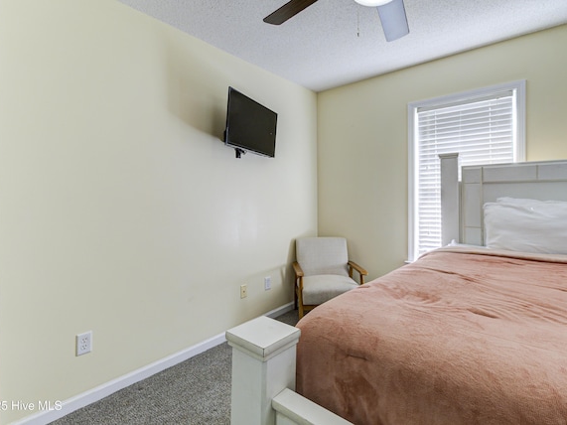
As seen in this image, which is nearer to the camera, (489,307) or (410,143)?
(489,307)

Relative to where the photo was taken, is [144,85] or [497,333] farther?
[144,85]

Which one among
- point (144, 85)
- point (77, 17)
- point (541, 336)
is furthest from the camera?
point (144, 85)

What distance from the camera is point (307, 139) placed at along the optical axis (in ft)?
11.5

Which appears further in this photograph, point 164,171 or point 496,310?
point 164,171

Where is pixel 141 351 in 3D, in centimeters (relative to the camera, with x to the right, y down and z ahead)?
(-97, 95, 207)

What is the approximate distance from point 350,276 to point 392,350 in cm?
245

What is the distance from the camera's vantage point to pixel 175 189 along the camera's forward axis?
89.0 inches

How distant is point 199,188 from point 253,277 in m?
1.02

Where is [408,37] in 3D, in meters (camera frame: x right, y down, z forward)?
(0.99, -1.39, 2.36)

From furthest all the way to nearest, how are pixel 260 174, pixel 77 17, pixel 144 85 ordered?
1. pixel 260 174
2. pixel 144 85
3. pixel 77 17

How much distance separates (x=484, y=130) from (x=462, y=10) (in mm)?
1018

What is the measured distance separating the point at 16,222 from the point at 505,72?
3.53m

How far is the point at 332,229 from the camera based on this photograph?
3.55m

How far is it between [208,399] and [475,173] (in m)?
2.62

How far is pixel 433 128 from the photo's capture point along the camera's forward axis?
285cm

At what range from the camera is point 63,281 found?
1730 millimetres

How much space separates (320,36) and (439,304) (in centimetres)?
213

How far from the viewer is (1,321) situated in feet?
4.97

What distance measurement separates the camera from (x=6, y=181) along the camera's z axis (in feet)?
5.04

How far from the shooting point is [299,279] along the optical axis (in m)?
2.84

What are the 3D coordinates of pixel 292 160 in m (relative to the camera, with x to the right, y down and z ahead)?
(0.10, -0.57, 3.30)

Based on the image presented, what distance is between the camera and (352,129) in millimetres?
3338
